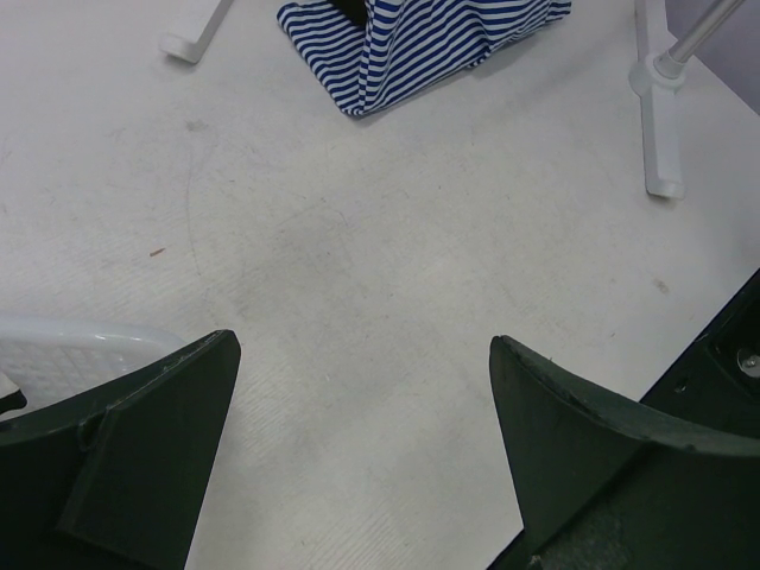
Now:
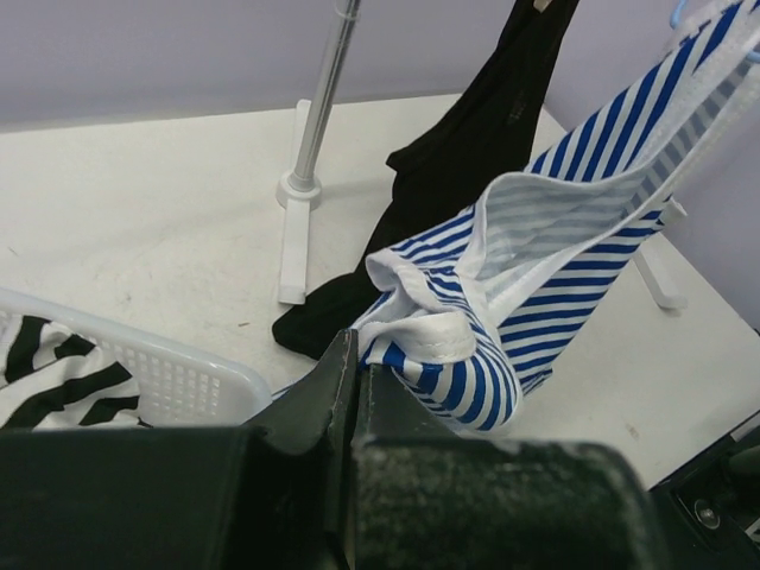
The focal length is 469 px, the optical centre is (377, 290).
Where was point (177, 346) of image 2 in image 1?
[38, 319]
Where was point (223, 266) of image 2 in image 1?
[109, 177]
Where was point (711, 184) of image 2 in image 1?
out of view
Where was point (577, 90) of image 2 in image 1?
out of view
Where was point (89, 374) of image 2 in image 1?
out of view
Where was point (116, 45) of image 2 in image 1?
out of view
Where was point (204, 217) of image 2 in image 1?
[64, 111]
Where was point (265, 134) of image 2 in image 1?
out of view
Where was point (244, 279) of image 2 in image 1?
[142, 190]
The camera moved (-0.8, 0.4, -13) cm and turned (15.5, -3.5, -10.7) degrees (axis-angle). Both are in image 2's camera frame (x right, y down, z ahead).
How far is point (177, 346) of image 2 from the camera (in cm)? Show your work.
In image 1: (38, 319)
Lens distortion: small
Without the rotation = (38, 319) rotated by (-15.5, 3.5, 10.7) degrees = (58, 385)
Disparity in x = 58 - 177 = -119 px
Pixels from centre = 58 - 377 = -319 px
Depth = (focal length * move right - pixels from centre * move ahead) / disparity = (469 * (-0.8) - (-319) * (-13)) / (-119) = (-375.2 - 4147) / (-119) = -4522.2 / (-119) = 38.0 cm
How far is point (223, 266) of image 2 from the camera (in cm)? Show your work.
In image 1: (109, 177)
Lens distortion: small
Without the rotation = (109, 177) rotated by (-15.5, 3.5, 10.7) degrees = (167, 265)
Disparity in x = 167 - 223 = -56 px
Pixels from centre = 167 - 377 = -210 px
Depth = (focal length * move right - pixels from centre * move ahead) / disparity = (469 * (-0.8) - (-210) * (-13)) / (-56) = (-375.2 - 2730) / (-56) = -3105.2 / (-56) = 55.4 cm
